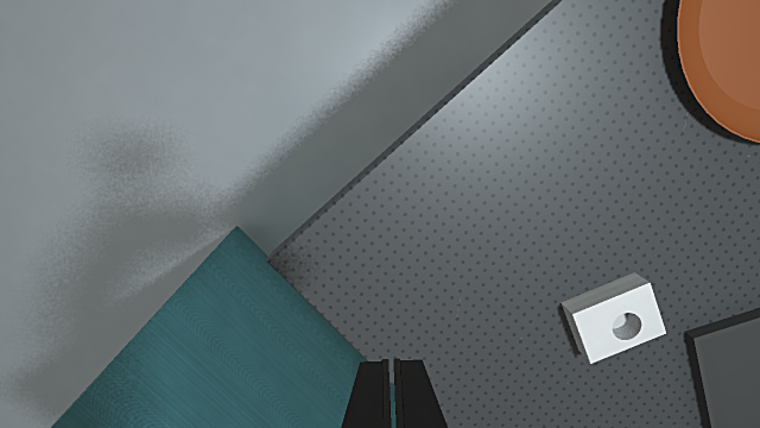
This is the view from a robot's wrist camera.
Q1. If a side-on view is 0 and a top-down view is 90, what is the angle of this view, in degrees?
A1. about 76 deg

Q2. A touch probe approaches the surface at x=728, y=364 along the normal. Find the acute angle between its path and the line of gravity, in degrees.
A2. about 0 deg

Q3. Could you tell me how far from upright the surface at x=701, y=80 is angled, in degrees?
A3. about 67 deg

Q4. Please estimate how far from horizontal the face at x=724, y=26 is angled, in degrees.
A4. about 0 deg

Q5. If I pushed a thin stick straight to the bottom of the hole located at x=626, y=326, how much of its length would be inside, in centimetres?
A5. about 2.1 cm

